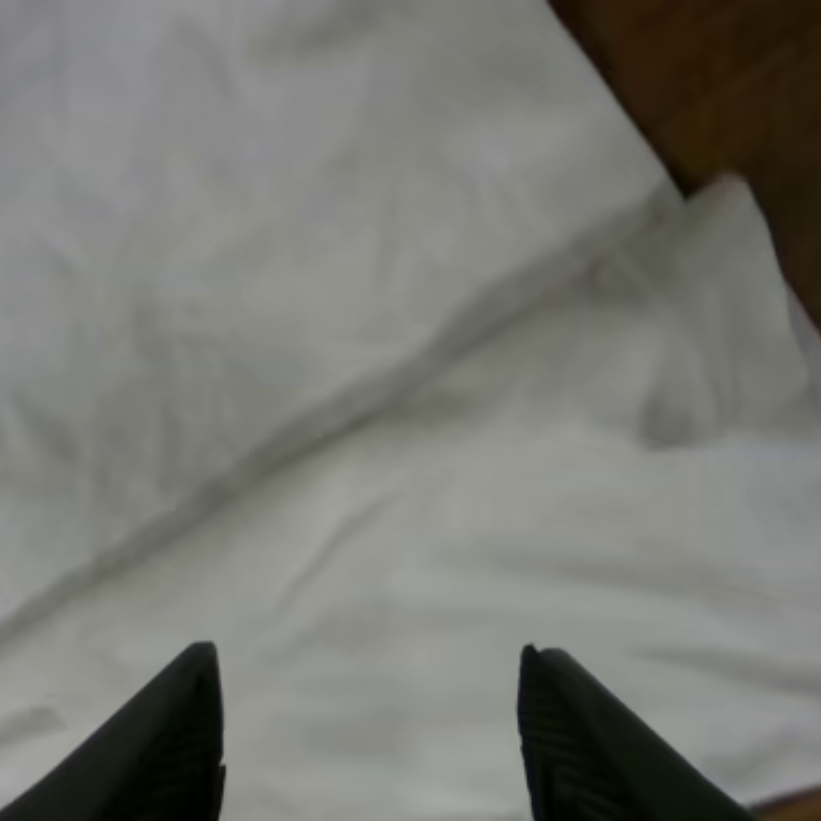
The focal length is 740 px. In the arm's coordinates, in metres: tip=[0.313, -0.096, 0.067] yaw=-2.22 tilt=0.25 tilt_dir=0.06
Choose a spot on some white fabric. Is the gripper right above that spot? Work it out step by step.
White fabric: pixel (87, 240)
Where the gripper would land: (446, 481)
Gap right in the image ≈ -0.085 m
Gap up in the image ≈ 0.054 m
Image right, in the arm's axes = (cos(yaw), sin(yaw)) = (cos(-2.22), sin(-2.22)) = (-0.605, -0.797)
Image up, in the arm's axes = (-sin(yaw), cos(yaw)) = (0.797, -0.605)
Move = gap right * image right + gap up * image up = -0.085 * (-0.605, -0.797) + 0.054 * (0.797, -0.605) = (0.094, 0.035) m
Goal = tip + move = (0.313, -0.096) + (0.094, 0.035) = (0.407, -0.061) m
Distance to move = sqrt(0.094^2 + 0.035^2) = 0.100 m
Lined up (within 0.02 m)? 0.100 >= 0.02, so no
